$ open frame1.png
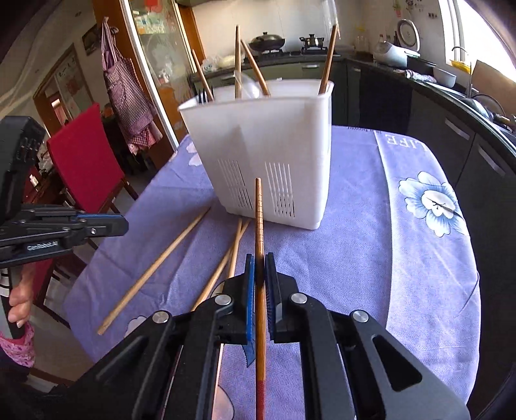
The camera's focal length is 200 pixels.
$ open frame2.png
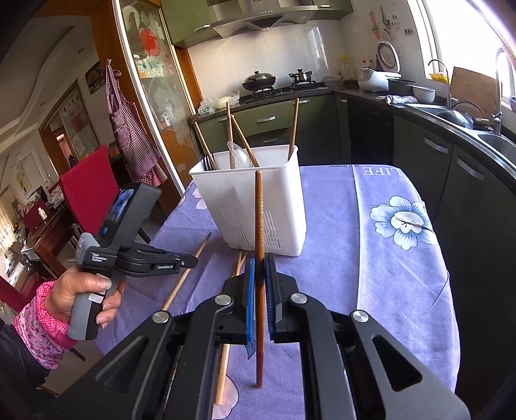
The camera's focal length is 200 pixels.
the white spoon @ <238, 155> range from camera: 277 mm
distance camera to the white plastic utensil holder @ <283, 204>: 235 mm
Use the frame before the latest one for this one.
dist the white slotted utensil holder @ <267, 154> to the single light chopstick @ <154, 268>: 205 mm
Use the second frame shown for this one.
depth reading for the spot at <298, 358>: 180 mm
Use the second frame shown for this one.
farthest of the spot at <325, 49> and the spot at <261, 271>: The spot at <325, 49>
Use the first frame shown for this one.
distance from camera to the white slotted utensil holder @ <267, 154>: 169 mm
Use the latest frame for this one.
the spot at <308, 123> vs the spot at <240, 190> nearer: The spot at <240, 190>
